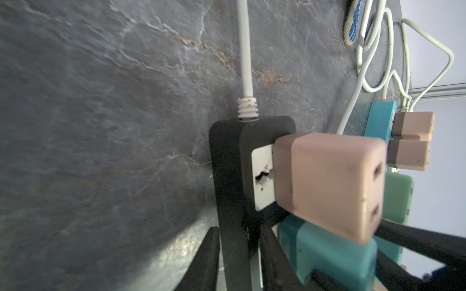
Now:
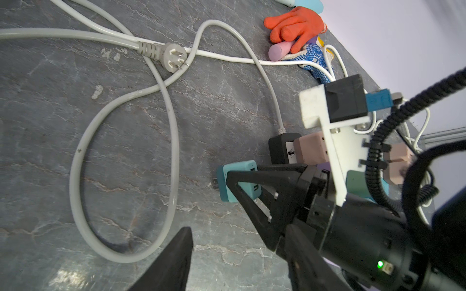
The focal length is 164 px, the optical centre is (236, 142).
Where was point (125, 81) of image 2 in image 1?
out of view
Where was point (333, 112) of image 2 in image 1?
moved
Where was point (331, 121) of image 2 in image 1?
moved
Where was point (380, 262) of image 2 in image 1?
out of view
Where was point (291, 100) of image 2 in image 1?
[291, 14]
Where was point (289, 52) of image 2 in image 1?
out of view
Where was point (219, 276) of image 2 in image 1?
out of view
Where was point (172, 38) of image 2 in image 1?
out of view
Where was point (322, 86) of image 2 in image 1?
moved
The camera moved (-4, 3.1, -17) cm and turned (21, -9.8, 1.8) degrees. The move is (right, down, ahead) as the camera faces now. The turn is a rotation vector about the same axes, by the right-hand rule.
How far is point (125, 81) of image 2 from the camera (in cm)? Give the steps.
In image 1: out of view, so can't triangulate
Depth by eye ≈ 19.7 cm
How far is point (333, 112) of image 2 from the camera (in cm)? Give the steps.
In image 1: it moved, so can't triangulate
Depth by eye ≈ 12.7 cm
